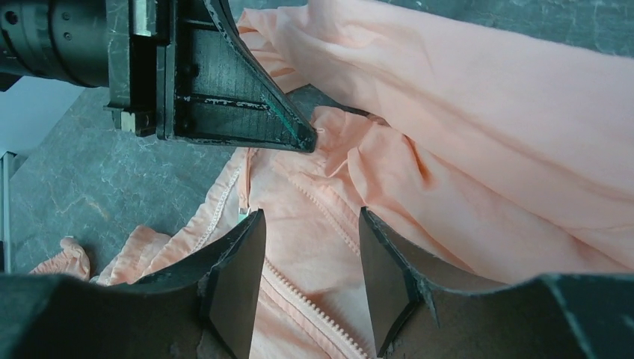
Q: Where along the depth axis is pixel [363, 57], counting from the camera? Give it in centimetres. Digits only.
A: 17.1
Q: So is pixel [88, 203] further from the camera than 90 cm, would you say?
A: no
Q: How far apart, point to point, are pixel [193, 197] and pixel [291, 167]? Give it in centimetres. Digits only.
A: 11.6
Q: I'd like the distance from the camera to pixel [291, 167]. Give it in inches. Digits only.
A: 9.1
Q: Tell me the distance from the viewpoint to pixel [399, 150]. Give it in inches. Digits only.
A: 7.4
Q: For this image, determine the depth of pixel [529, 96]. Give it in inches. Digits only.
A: 4.8
